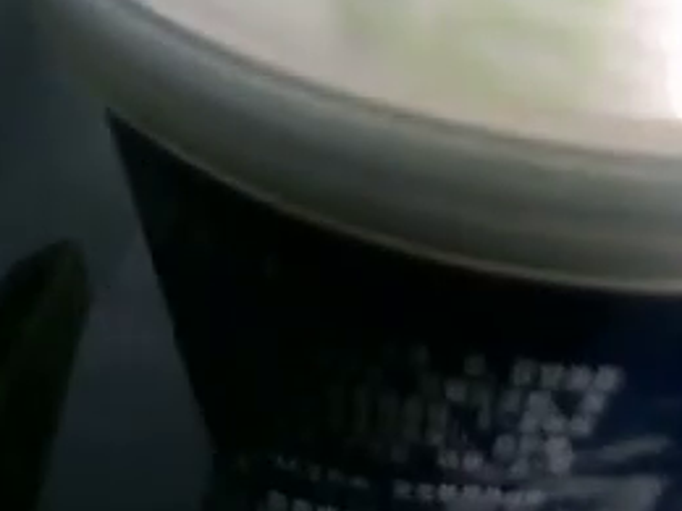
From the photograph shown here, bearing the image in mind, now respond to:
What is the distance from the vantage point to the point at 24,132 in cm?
32.7

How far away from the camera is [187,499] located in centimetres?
23.1

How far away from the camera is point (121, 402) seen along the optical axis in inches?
9.79

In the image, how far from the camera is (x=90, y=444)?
0.239 meters

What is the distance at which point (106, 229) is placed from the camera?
0.294 m

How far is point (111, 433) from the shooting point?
241 millimetres

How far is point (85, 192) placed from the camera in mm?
306
